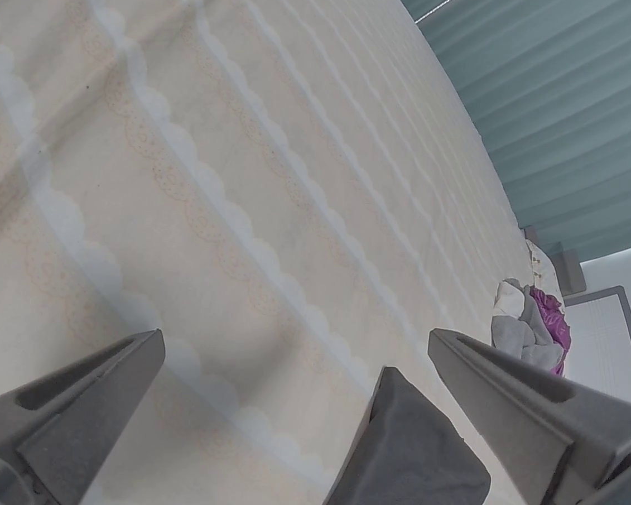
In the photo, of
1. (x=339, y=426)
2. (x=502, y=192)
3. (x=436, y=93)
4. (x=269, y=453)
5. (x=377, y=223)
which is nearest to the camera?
(x=269, y=453)

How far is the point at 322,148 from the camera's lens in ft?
0.800

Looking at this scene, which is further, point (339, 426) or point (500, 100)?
point (500, 100)

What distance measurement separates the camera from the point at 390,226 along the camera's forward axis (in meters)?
0.299

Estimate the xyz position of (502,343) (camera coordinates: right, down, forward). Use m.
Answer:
(0.333, 0.173, 0.471)

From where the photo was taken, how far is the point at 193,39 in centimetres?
16.1

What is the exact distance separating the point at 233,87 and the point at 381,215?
0.610 ft

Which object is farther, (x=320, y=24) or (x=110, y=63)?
(x=320, y=24)

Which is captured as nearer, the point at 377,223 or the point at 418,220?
the point at 377,223

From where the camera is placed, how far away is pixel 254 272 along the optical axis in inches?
6.82

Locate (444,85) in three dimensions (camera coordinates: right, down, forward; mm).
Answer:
(446, -539, 819)

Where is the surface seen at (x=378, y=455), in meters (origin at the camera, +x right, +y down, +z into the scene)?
(0.048, 0.153, 0.197)

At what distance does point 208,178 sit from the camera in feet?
0.526

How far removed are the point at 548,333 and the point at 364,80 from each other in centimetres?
60.8

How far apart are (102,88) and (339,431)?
0.265 m

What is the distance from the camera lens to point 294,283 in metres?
0.194

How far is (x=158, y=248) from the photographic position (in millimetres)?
134

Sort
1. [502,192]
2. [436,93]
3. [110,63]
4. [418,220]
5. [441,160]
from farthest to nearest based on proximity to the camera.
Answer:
[502,192], [436,93], [441,160], [418,220], [110,63]

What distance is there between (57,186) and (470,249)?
22.27 inches

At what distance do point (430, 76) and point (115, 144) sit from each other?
0.841 m

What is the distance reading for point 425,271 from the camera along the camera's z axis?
1.109 feet

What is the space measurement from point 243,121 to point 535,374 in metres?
0.205

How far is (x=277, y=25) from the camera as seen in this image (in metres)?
0.234
